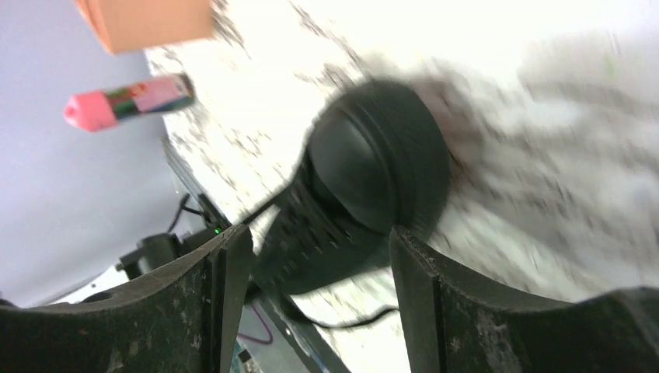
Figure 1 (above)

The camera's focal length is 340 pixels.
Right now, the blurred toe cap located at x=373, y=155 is 4 centimeters from the gripper tips.
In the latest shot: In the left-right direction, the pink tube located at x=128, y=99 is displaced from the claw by 23 centimeters left.
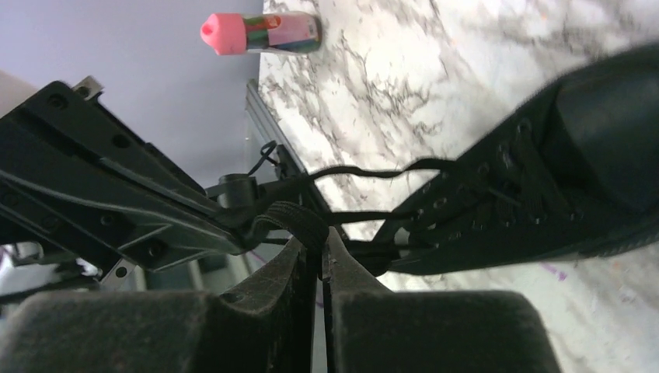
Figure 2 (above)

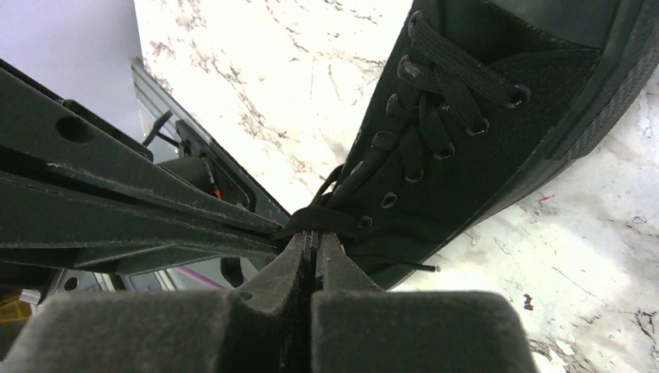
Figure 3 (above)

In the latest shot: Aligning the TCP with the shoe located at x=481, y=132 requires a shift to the right.
